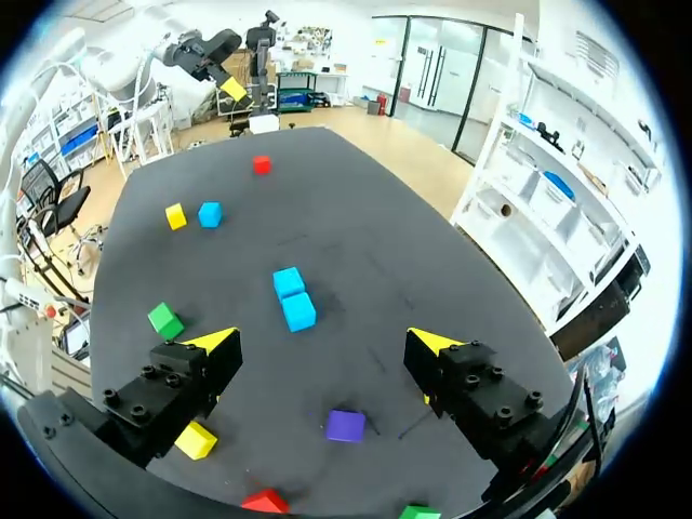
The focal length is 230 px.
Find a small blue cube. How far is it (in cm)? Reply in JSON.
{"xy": [298, 310], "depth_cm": 23.7}
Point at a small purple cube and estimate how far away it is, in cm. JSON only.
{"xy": [344, 424], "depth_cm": 16.1}
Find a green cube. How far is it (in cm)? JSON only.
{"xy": [164, 321], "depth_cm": 20.1}
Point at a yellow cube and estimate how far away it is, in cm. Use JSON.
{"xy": [174, 213], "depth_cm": 32.1}
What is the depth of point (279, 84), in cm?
328.5
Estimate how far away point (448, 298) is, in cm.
30.1
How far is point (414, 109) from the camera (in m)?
3.276
